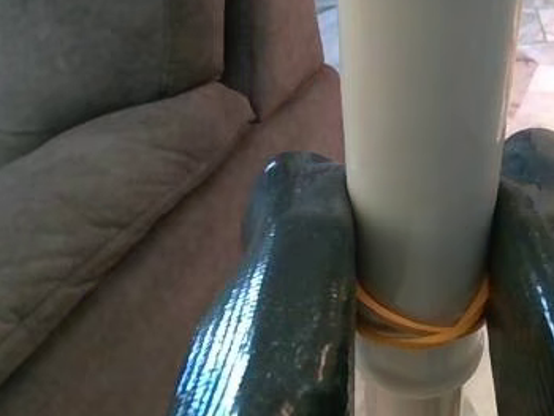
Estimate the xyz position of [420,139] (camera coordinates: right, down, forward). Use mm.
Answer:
(16, -8, 72)

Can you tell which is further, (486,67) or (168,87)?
(168,87)

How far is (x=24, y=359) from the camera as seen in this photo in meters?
0.57

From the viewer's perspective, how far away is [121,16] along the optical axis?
2.634 feet

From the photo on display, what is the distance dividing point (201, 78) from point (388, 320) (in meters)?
0.78

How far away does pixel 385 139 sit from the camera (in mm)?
74

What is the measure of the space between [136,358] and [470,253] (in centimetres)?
64.1

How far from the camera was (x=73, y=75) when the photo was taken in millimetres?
833

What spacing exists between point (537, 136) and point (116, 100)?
2.584ft

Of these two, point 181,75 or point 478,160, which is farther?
point 181,75

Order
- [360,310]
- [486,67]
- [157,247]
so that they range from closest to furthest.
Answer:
[486,67]
[360,310]
[157,247]

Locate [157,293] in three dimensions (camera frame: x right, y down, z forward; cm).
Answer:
(-12.1, 8.7, 70.4)

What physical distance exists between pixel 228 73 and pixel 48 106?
229 millimetres

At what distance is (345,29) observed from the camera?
7.1 centimetres

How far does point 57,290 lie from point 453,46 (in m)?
0.57

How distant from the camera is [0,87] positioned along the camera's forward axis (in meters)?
0.89

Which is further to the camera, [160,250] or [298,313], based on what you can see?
[160,250]

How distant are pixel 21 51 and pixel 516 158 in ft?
2.86

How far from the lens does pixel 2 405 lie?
0.56 metres

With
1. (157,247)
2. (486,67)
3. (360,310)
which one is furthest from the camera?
(157,247)

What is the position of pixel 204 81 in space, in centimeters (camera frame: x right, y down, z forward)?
(-9.2, -16.4, 84.2)

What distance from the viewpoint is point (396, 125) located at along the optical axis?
72mm

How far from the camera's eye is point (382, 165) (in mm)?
76
